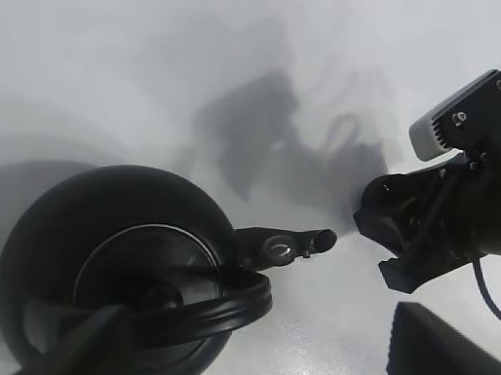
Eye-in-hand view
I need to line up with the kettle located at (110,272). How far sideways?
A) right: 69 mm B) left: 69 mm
B
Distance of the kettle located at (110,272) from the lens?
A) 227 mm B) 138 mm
A
